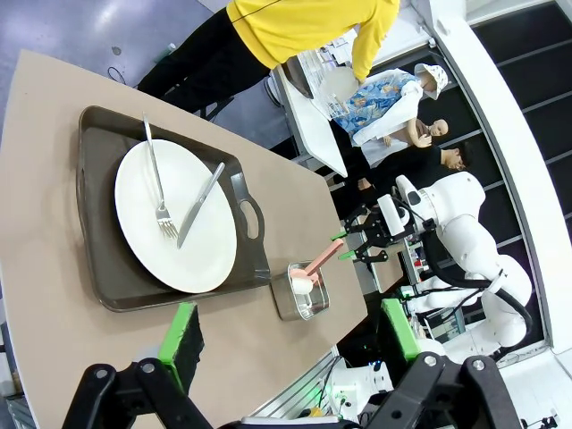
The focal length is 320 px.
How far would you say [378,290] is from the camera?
2.108 metres

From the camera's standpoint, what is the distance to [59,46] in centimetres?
120.9

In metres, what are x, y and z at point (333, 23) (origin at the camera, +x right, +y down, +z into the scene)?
(0.183, -0.739, 1.065)

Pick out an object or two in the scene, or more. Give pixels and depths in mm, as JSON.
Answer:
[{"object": "plate", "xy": [195, 255], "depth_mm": 497}]

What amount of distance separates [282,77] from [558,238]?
403.5 centimetres

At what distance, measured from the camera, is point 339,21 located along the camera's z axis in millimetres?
1056

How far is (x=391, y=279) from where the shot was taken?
2410 millimetres

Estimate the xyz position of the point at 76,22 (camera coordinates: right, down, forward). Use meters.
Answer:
(-1.192, -1.122, 1.329)

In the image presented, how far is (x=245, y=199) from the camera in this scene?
693 millimetres

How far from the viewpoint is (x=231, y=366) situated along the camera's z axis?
0.491 metres

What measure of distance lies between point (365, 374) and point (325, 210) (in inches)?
24.18

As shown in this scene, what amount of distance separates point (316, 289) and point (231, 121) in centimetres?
213.3

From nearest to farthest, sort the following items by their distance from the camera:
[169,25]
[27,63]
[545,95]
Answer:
[27,63] → [169,25] → [545,95]

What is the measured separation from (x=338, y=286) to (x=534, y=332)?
4369 millimetres

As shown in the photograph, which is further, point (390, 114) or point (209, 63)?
point (390, 114)

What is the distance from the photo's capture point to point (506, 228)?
3.771 metres

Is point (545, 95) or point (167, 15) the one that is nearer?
point (167, 15)

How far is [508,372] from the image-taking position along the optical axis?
3.301 metres
